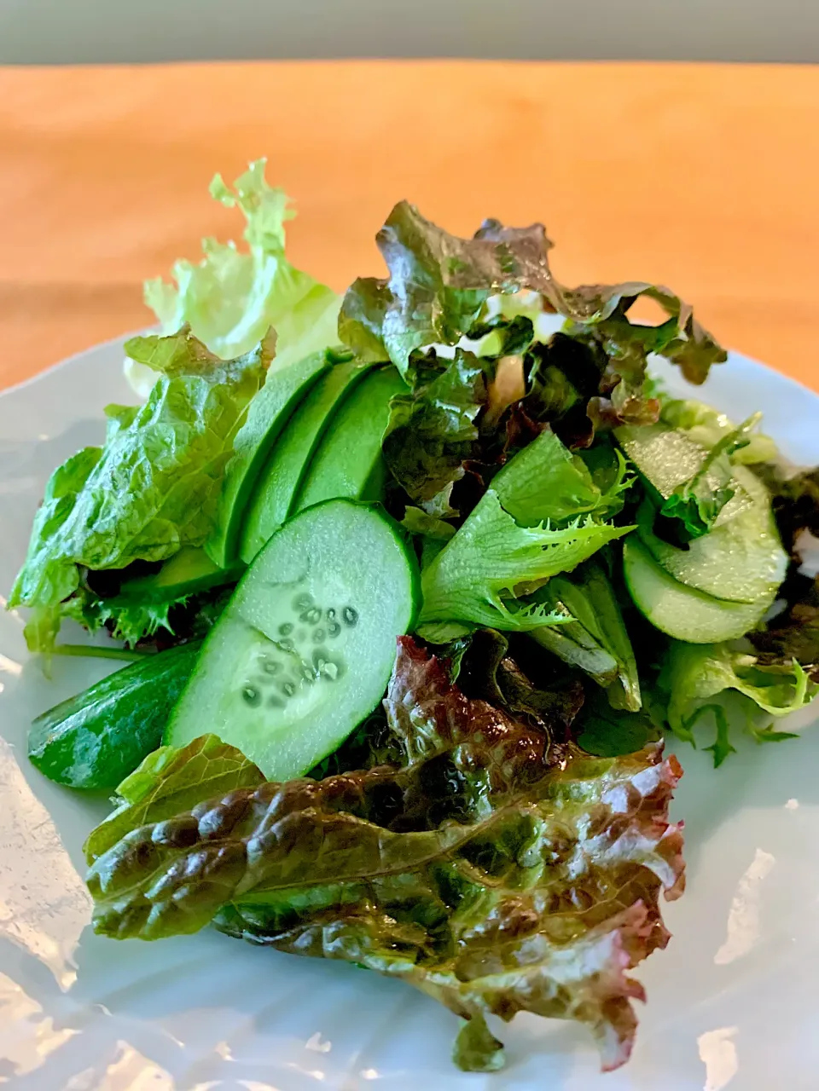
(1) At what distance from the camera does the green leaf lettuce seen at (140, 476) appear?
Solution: 31.6 centimeters
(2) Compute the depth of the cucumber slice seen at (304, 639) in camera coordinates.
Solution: 29.0 centimeters
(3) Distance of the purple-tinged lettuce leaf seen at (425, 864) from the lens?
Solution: 25.9 centimeters
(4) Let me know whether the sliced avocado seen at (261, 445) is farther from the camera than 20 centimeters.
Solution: yes
